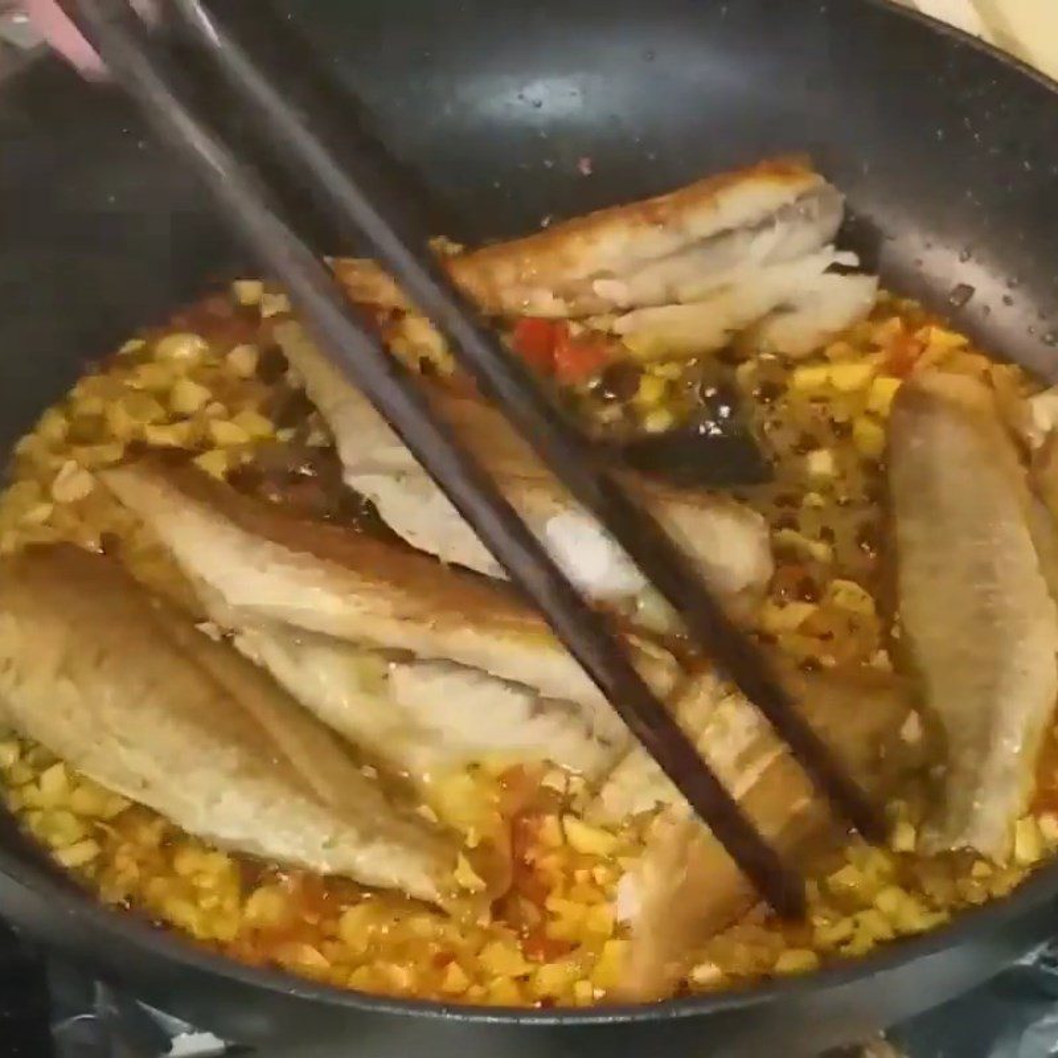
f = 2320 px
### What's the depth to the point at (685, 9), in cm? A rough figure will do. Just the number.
63

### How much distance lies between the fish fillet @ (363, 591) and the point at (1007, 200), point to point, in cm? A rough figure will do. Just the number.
22

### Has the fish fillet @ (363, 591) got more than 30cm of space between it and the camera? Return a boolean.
True

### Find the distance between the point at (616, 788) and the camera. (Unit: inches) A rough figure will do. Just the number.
19

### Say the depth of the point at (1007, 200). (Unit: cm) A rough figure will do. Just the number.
61

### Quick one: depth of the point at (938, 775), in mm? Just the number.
500

